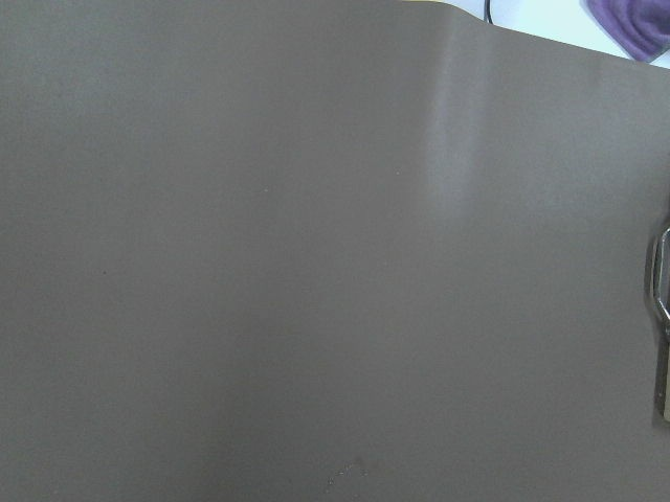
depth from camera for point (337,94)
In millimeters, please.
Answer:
Close to 435 mm.
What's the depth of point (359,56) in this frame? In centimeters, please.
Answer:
It's roughly 44.5 cm from the lens.
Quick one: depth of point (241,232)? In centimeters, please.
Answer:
That's 40.4 cm.
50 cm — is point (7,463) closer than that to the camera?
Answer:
yep
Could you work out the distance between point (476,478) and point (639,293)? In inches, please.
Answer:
Around 7.9 in.
